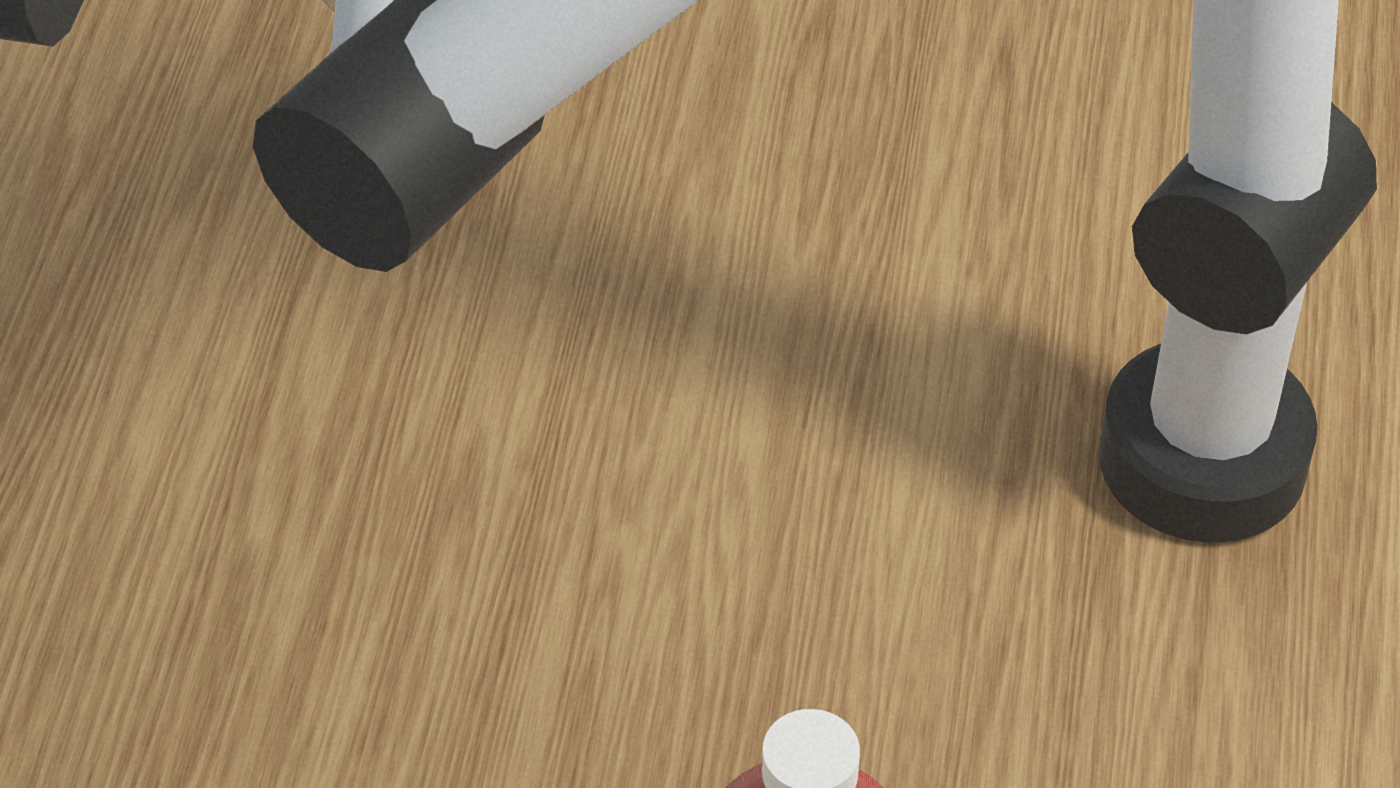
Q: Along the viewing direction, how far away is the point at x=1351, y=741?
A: around 119 centimetres
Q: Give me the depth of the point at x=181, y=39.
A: around 142 centimetres
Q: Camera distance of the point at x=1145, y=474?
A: around 123 centimetres
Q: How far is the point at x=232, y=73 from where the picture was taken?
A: around 141 centimetres
